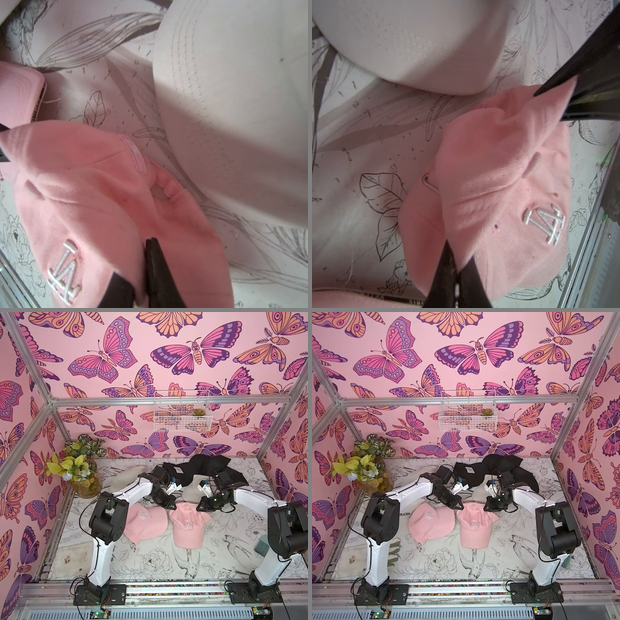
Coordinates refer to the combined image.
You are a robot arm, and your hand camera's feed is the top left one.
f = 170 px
Q1. Give the distance from the end effector fingertips to the LA cap at (98, 199). Use mm. Roughly is fine.
A1. 36

